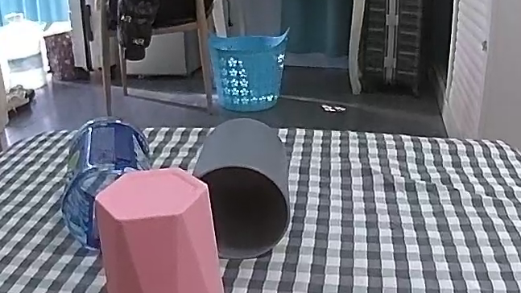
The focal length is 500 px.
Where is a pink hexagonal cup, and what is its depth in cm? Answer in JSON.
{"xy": [154, 215], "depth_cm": 20.4}
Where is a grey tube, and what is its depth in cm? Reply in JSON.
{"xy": [243, 164], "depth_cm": 30.7}
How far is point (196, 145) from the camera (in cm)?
50.6
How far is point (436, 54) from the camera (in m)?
2.258
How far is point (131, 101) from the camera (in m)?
2.300
